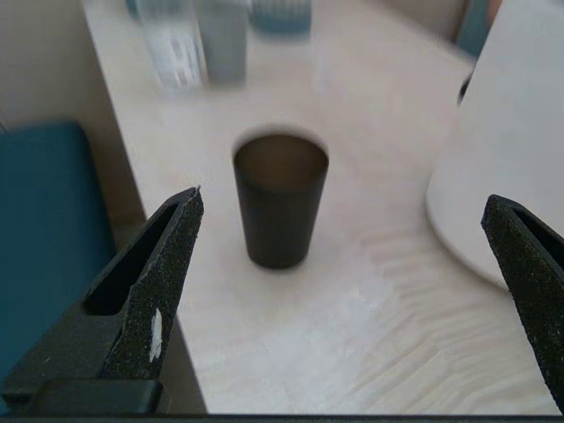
How far off is point (73,388) from whoever took this picture? around 6.5 centimetres
quick q: point (155,101) under 140 centimetres from the cam? yes
Which one is closer up, point (492,185) or point (136,101)? point (492,185)
Estimate depth: point (542,175). around 26.8 centimetres
